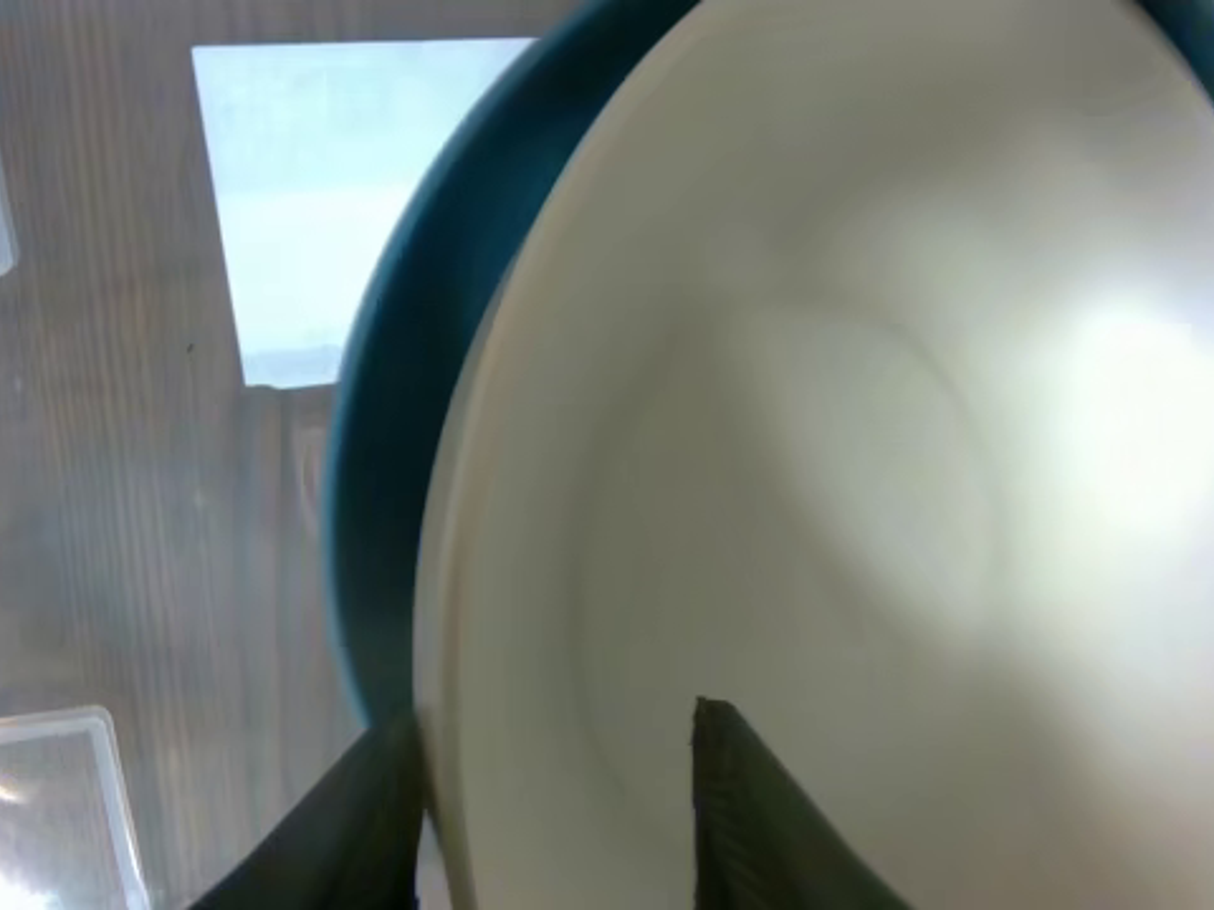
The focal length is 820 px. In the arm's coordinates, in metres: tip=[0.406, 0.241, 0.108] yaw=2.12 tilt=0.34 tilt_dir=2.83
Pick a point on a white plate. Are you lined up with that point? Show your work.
White plate: at (889, 481)
Where the gripper would land: (415, 499)
Gap right in the image ≈ 0.100 m
Gap up in the image ≈ 0.009 m
Image right, in the arm's axes = (cos(yaw), sin(yaw)) = (cos(2.12), sin(2.12)) = (-0.522, 0.853)
Image up, in the arm's axes = (-sin(yaw), cos(yaw)) = (-0.853, -0.522)
Move = gap right * image right + gap up * image up = 0.100 * (-0.522, 0.853) + 0.009 * (-0.853, -0.522) = (-0.060, 0.081) m
Target = tip + move = (0.406, 0.241) + (-0.060, 0.081) = (0.346, 0.322) m
Length of the move = sqrt((-0.060)^2 + 0.081^2) = 0.101 m
Lined up (within 0.02 m)? 0.101 >= 0.02, so no
